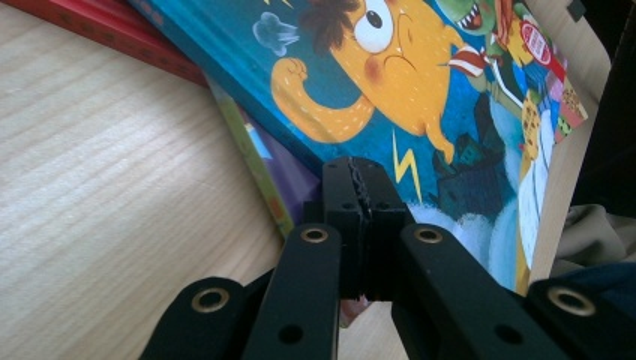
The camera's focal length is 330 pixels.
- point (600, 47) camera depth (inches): 14.8
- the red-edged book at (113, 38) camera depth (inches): 4.2
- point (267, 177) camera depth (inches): 3.9
